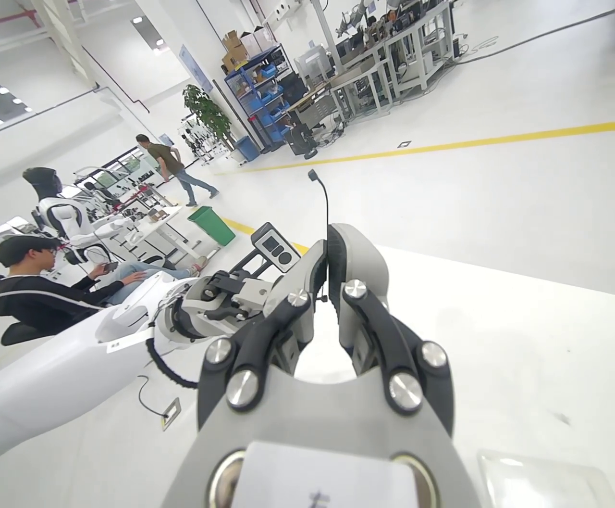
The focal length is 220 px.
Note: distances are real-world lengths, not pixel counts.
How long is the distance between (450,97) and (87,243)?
4.085 metres

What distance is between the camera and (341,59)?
355.2 cm

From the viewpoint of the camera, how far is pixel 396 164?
215.8 centimetres

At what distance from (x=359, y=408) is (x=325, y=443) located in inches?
0.42

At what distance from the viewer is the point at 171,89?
5.294m

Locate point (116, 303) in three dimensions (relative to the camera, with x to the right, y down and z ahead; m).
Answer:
(-1.593, 0.500, 1.634)

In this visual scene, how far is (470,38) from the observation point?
11.786 ft

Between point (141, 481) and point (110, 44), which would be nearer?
point (141, 481)

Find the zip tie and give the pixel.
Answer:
(326, 200)

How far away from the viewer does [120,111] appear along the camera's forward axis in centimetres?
496.5

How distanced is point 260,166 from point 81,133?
401.3 centimetres

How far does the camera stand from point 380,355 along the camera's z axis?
66mm

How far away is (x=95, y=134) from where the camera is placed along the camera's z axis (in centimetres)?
475.9

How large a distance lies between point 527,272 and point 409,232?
0.631 metres

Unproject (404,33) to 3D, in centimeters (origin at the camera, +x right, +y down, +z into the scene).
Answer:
(100.5, -259.5, 273.5)

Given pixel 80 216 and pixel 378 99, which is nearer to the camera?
pixel 80 216

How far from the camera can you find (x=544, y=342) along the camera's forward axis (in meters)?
0.290

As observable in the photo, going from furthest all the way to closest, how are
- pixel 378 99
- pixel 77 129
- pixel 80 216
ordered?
pixel 77 129, pixel 378 99, pixel 80 216
